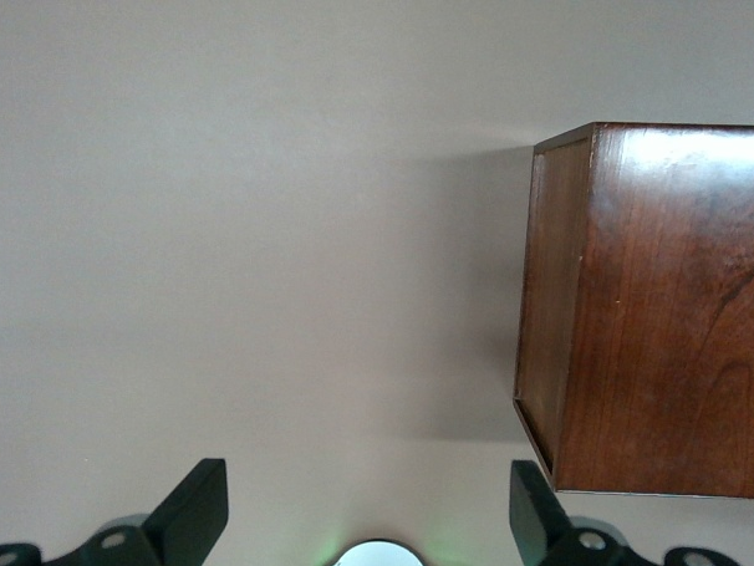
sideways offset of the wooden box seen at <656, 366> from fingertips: 9.6 in right
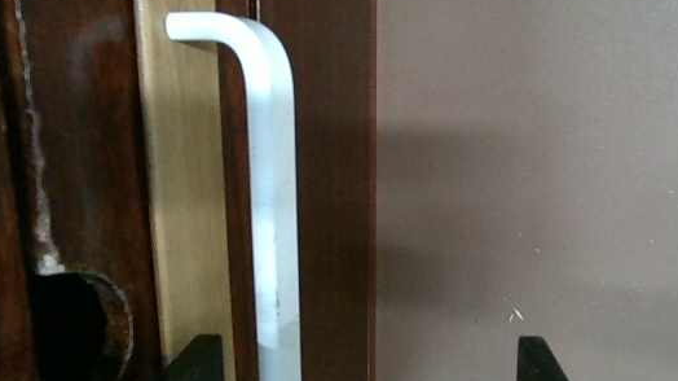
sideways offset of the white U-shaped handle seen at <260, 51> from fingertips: 1.0 in left
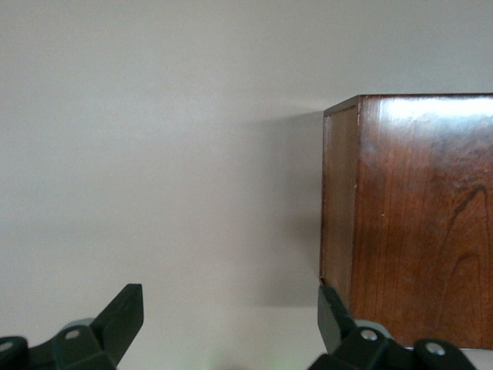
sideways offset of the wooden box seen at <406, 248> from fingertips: 8.5 in right
